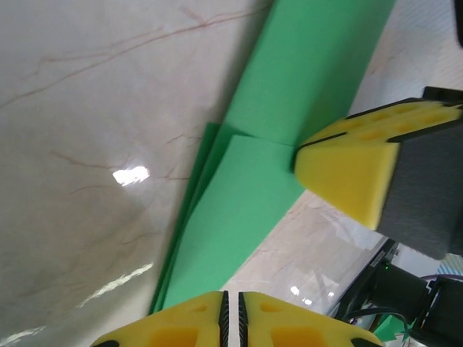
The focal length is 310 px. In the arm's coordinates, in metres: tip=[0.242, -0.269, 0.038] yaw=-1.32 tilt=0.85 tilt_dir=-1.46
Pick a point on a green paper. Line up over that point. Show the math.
Green paper: at (253, 180)
Going straight down, the gripper lands at: (183, 269)
Gap right in the image ≈ 0.035 m
Gap up in the image ≈ 0.021 m
Image right, in the arm's axes = (cos(yaw), sin(yaw)) = (cos(-1.32), sin(-1.32)) = (0.248, -0.969)
Image up, in the arm's axes = (-sin(yaw), cos(yaw)) = (0.969, 0.248)
Move = gap right × image right + gap up × image up = 0.035 × (0.248, -0.969) + 0.021 × (0.969, 0.248) = (0.029, -0.029) m
Goal = tip + move = (0.242, -0.269) + (0.029, -0.029) = (0.271, -0.298) m
Length of the move = √(0.029² + (-0.029)²) = 0.041 m
Lined up before the move (within 0.02 m)? 0.041 ≥ 0.02, so no
